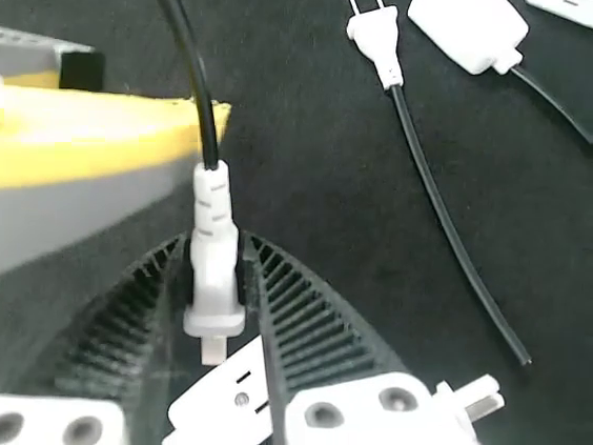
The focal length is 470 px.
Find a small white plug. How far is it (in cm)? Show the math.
Position in the image: (374, 32)
Opposite edges: (355, 42), (397, 38)
Apparent span = sqrt((397 - 355)^2 + (42 - 38)^2) = 42 px
True span: about 2.1 cm
Depth = focal length * true span / apparent span = 470 * 2.1 / 42 = 23.5 cm
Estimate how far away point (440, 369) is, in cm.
18.6
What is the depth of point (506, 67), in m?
0.223
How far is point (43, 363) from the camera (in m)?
0.085
